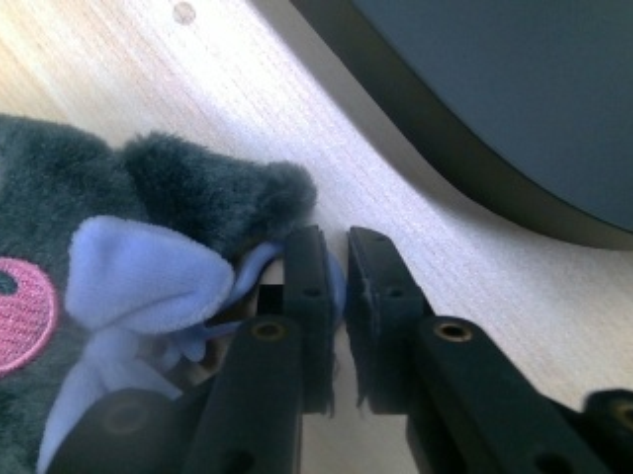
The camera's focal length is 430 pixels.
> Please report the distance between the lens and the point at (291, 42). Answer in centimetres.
11.5 centimetres, roughly.
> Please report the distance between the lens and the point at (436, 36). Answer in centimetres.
11.5 centimetres, roughly.
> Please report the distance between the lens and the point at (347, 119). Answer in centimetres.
11.5 centimetres, roughly.
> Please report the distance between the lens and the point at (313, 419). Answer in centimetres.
11.2 centimetres, roughly.
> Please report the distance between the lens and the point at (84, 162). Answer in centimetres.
8.0 centimetres, roughly.
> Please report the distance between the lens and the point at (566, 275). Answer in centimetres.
11.5 centimetres, roughly.
